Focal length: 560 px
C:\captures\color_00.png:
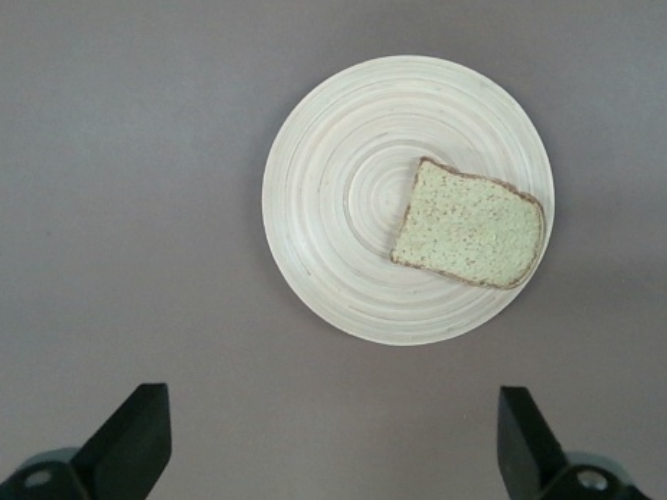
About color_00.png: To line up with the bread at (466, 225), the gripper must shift right.
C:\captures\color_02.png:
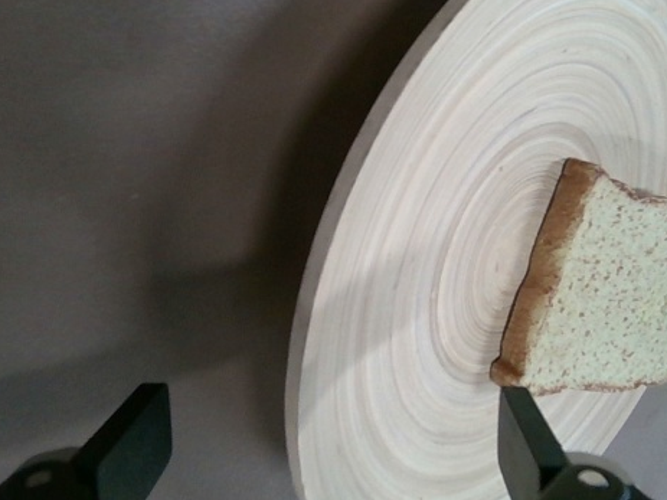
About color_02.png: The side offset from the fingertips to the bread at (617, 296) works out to 14.1 centimetres right.
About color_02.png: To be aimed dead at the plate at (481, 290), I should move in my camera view up.
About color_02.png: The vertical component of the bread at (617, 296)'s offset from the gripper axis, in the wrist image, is 0.5 centimetres up.
